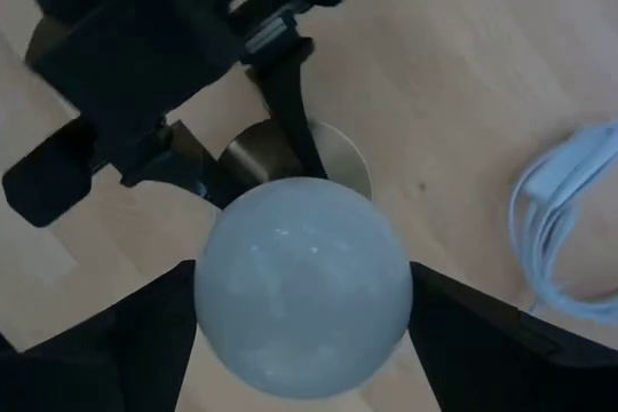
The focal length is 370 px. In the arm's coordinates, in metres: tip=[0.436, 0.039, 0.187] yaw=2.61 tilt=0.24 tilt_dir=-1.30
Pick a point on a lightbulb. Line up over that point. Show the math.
Lightbulb: pixel (300, 285)
Going straight down, the gripper lands at: (301, 271)
Gap right in the picture ~ 0.001 m
Gap up in the picture ~ 0.003 m
Picture right, in the arm's axes = (cos(yaw), sin(yaw)) = (cos(2.61), sin(2.61)) = (-0.862, 0.507)
Picture up, in the arm's axes = (-sin(yaw), cos(yaw)) = (-0.507, -0.862)
Move = gap right * picture right + gap up * picture up = 0.001 * (-0.862, 0.507) + 0.003 * (-0.507, -0.862) = (-0.002, -0.002) m
Target = tip + move = (0.436, 0.039) + (-0.002, -0.002) = (0.434, 0.037) m
Distance to move = sqrt((-0.002)**2 + (-0.002)**2) = 0.003 m
Already lined up (within 0.02 m)? 0.003 < 0.02, so yes
